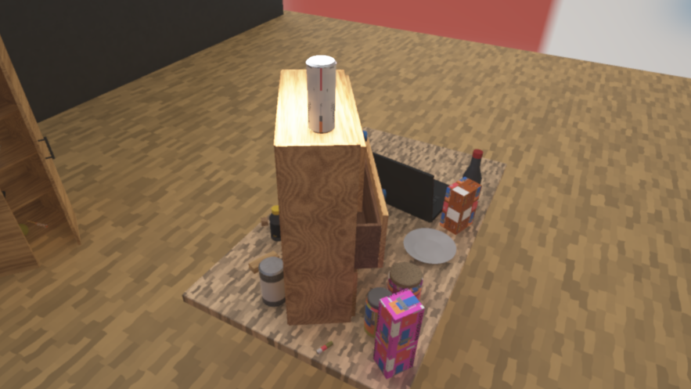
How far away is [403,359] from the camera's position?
973 millimetres

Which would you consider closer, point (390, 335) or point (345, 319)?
point (390, 335)

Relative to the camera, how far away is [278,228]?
1318 millimetres

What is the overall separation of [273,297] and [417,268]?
14.69 inches

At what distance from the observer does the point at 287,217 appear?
90.0cm

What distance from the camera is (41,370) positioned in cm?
166.3

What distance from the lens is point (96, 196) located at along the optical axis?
2549mm

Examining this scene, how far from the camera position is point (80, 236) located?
2.270 m

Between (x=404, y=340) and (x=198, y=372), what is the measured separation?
42.26 inches

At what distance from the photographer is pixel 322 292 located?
103.7 cm

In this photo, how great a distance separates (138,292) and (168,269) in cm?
16.7

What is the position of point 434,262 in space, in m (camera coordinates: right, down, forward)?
(0.254, 0.194, 1.266)

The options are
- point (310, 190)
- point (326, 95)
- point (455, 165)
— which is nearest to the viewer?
point (326, 95)

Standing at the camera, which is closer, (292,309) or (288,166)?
(288,166)

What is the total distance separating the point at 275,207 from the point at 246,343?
76.3cm

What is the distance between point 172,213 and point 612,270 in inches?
90.47

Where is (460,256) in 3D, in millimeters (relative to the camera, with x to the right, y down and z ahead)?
(341, 183, 1317)

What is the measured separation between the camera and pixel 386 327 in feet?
3.003

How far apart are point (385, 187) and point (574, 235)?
146.5cm

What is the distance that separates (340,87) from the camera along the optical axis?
103.2cm

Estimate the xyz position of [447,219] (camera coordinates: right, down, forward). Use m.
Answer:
(0.320, 0.079, 1.395)

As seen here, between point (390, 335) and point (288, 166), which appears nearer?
point (288, 166)

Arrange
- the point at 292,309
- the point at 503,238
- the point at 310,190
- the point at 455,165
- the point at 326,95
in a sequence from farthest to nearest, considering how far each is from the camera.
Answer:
the point at 503,238, the point at 455,165, the point at 292,309, the point at 310,190, the point at 326,95
